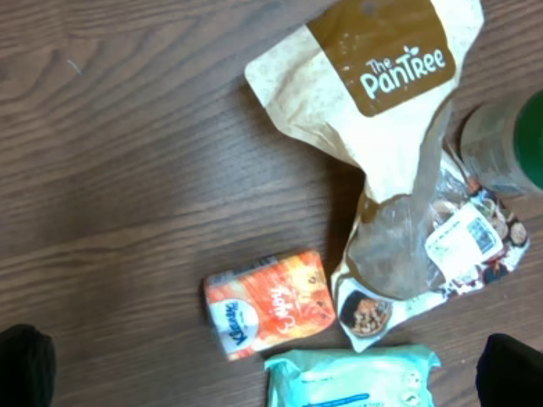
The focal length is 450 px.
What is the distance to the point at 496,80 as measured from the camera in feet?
1.07

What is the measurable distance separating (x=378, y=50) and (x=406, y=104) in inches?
1.28

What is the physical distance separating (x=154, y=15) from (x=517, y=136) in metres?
0.24

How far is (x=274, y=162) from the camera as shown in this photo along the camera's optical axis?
1.006 ft

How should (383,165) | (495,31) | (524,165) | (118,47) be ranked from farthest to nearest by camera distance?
(495,31), (118,47), (524,165), (383,165)

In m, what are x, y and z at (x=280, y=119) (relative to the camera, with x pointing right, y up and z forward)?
(0.005, 0.046, 0.247)

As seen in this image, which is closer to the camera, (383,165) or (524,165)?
(383,165)

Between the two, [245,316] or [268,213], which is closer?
[245,316]

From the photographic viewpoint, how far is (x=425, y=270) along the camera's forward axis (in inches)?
11.37

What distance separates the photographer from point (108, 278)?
296 mm

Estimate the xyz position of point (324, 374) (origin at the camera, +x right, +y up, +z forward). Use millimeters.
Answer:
(34, -109, 290)

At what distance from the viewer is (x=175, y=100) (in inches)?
11.62

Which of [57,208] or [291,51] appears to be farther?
[57,208]

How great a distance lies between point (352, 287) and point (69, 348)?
0.19 meters

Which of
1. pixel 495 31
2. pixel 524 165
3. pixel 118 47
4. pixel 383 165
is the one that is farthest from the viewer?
pixel 495 31

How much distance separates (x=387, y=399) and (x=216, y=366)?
0.383ft

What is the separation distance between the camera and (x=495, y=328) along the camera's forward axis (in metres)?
0.34

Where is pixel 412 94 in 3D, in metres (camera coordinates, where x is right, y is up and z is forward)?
(0.075, 0.058, 0.241)

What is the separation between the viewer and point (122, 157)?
293 millimetres

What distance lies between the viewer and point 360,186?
31.6cm

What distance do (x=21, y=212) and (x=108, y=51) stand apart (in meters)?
0.12

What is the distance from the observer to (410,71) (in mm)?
241

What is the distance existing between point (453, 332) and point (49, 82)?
1.078ft
